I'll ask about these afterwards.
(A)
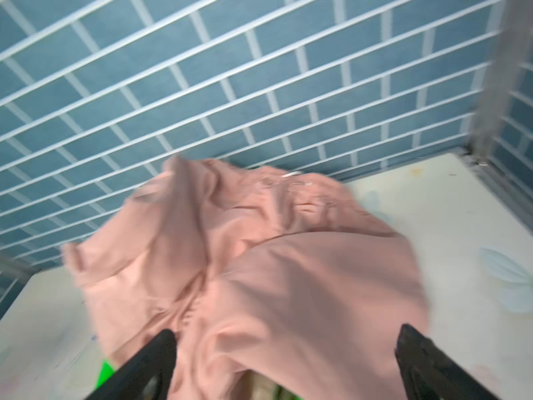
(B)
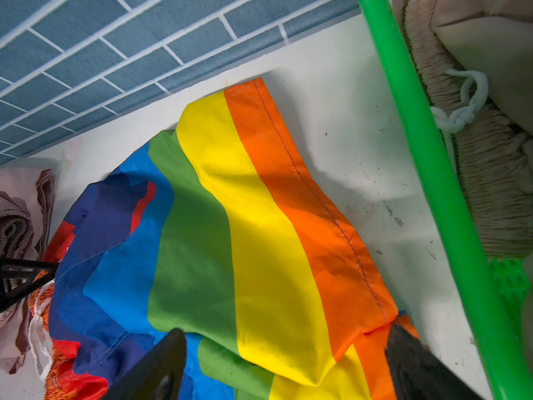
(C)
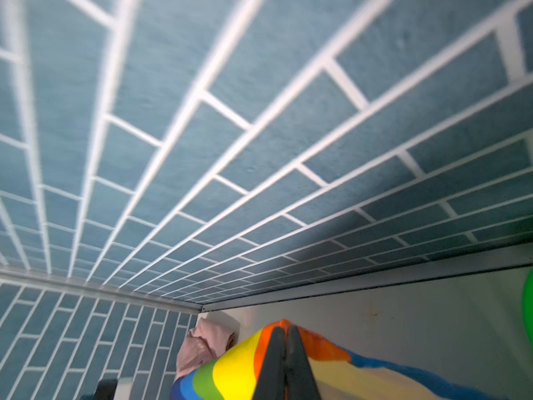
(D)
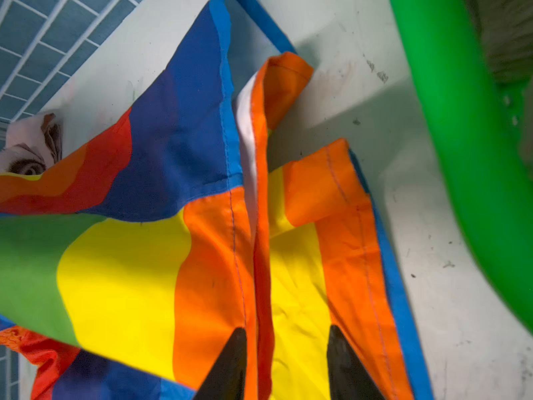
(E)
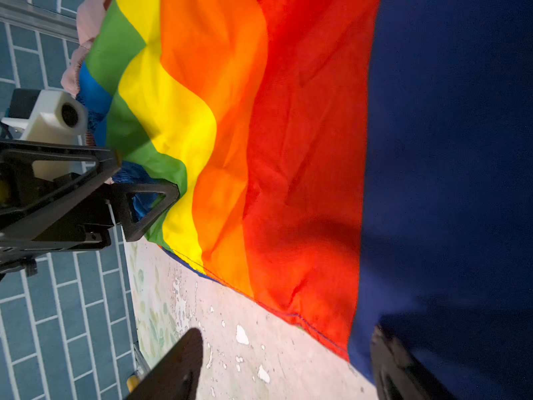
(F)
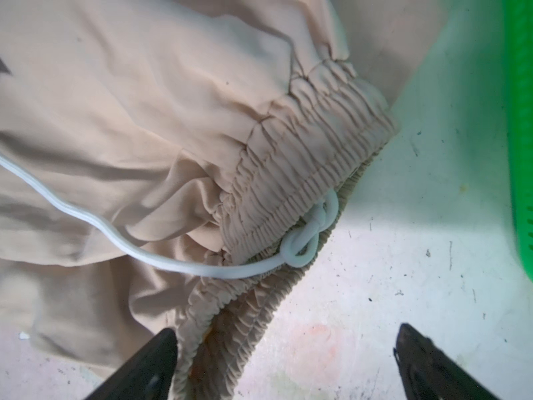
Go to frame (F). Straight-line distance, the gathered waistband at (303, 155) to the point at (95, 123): 14 cm.
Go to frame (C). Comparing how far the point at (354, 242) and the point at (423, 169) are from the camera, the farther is the point at (354, 242).
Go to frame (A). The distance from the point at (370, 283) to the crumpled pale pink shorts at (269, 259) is 12 cm.
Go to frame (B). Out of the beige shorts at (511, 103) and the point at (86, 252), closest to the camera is the beige shorts at (511, 103).
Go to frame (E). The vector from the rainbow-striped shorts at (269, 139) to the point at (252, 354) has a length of 18 cm.
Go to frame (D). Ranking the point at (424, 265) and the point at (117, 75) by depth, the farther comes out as the point at (117, 75).
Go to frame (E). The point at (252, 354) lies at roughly 20 cm from the camera.
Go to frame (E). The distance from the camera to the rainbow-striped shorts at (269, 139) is 13 cm.
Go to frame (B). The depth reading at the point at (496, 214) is 15 cm.
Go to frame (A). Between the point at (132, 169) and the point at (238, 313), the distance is 40 cm.
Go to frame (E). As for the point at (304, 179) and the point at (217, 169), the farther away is the point at (217, 169).
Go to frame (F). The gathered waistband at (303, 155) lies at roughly 10 cm from the camera.
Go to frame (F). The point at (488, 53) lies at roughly 14 cm from the camera.
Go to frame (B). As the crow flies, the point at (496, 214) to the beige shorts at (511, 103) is 7 cm.
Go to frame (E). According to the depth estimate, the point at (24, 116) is 20 cm from the camera.
